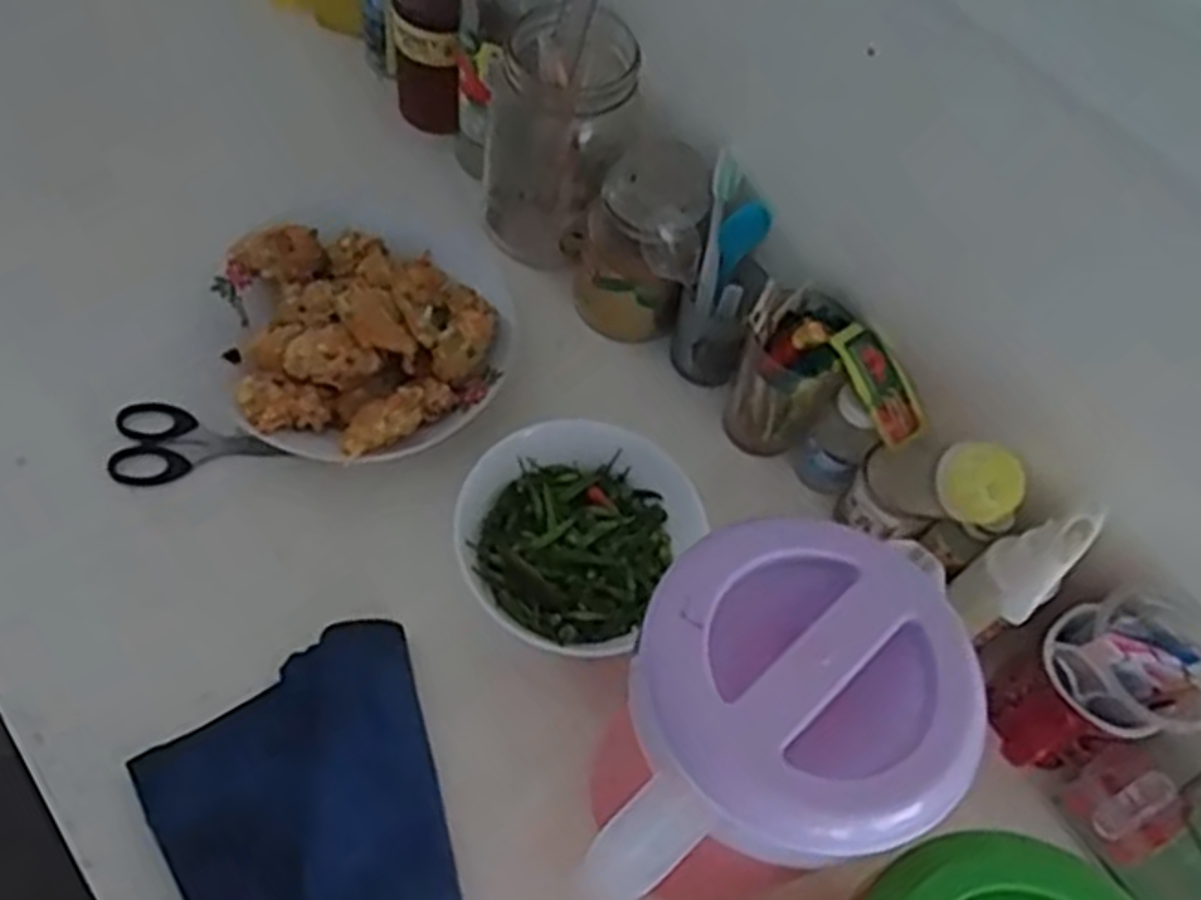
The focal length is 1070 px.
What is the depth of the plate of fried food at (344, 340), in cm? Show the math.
Edges: (227, 350), (509, 348)
True size ≈ 17.9 cm
Apparent size = √((509 − 227)² + (350 − 348)²) = 282 px
Depth = focal length × true size / apparent size = 1070 × 17.9 / 282 = 67.9 cm
